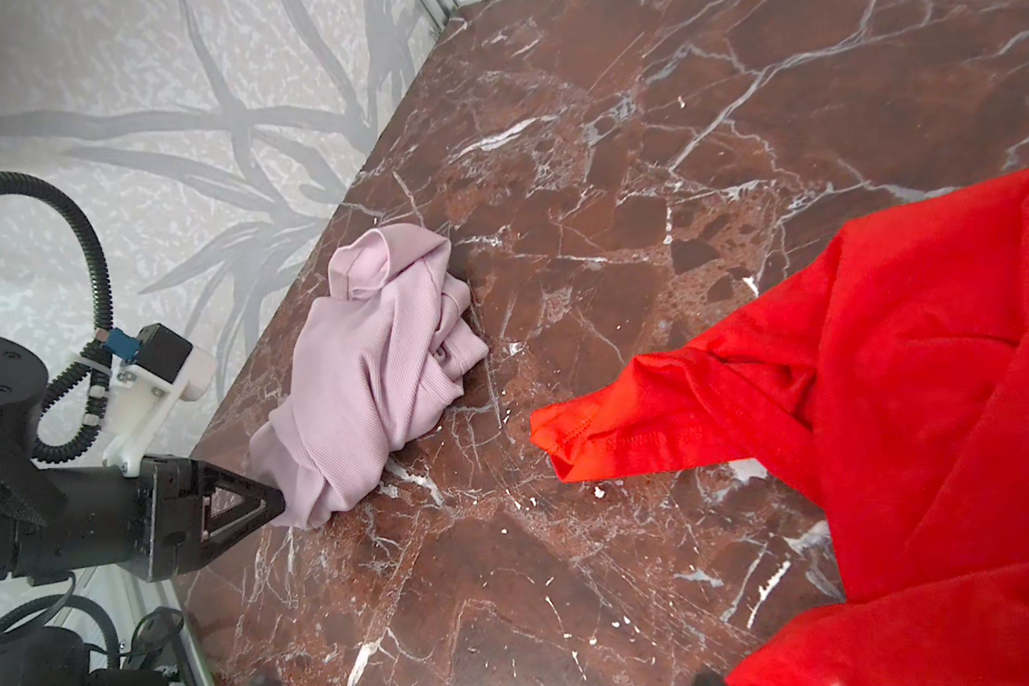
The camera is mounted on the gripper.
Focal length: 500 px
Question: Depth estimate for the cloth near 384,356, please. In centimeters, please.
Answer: 37.5 cm.

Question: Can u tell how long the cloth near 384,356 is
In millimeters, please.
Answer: 240 mm.

